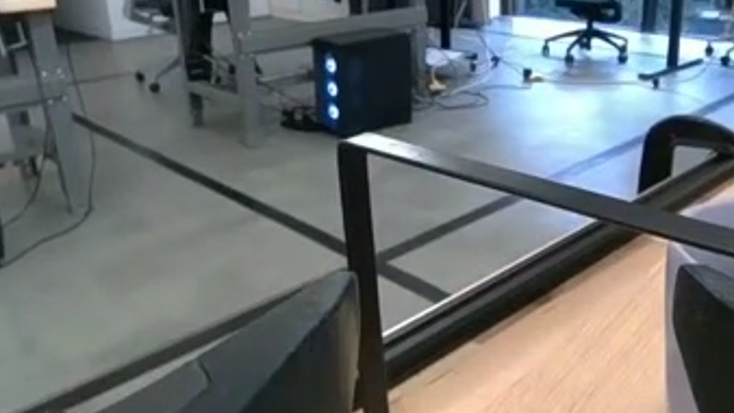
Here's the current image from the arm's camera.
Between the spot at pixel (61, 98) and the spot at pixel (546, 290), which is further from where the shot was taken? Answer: The spot at pixel (61, 98), I'd say.
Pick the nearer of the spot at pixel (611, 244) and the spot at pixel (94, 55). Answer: the spot at pixel (611, 244)
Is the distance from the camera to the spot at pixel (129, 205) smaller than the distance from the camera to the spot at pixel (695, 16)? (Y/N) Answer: Y.
